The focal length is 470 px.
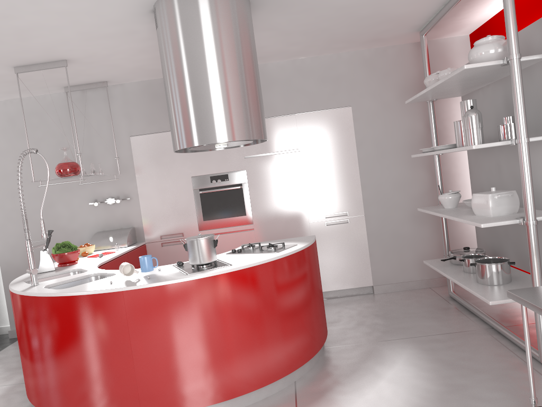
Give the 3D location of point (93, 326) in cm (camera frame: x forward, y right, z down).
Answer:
(275, -104, 72)

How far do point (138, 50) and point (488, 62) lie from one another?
2.71 meters

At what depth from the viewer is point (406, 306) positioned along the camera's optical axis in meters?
4.53

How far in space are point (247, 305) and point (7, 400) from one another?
2111 millimetres

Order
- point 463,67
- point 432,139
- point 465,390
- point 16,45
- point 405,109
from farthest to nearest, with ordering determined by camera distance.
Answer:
1. point 405,109
2. point 432,139
3. point 16,45
4. point 463,67
5. point 465,390

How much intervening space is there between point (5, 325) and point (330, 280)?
3.80 metres

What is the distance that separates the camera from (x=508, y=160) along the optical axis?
12.4 feet

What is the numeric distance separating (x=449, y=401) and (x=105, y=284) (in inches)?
84.0

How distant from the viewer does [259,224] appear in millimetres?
5083

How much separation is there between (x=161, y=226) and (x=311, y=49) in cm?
243

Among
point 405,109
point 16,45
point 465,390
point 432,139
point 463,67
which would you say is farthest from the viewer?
point 405,109

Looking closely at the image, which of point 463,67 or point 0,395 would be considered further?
point 0,395

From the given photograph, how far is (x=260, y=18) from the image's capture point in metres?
3.56

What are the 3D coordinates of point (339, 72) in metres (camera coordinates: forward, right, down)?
(4.96, 0.72, -1.39)

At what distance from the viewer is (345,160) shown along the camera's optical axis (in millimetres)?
5014

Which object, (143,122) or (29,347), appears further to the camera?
(143,122)

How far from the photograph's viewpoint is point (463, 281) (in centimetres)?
360

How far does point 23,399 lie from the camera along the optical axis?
11.5 ft

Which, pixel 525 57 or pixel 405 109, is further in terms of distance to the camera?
pixel 405 109

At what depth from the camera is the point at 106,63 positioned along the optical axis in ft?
13.8

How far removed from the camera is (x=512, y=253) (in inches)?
154

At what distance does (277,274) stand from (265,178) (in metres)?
2.11

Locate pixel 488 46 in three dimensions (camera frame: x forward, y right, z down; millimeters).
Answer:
(3100, 1435, -1037)
